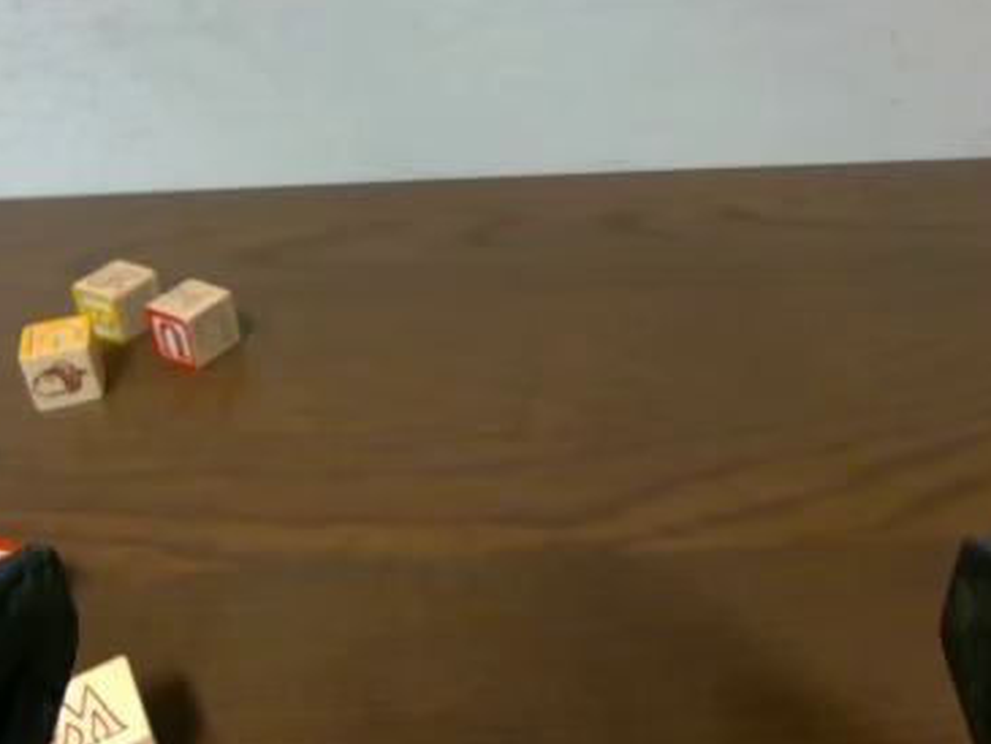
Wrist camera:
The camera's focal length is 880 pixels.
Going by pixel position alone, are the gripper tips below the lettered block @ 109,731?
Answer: No.
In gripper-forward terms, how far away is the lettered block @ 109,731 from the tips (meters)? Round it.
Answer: Approx. 0.09 m.
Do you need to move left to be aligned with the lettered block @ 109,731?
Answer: Yes
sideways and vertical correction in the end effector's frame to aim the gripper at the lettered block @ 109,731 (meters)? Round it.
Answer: Left by 0.10 m / down by 0.13 m.
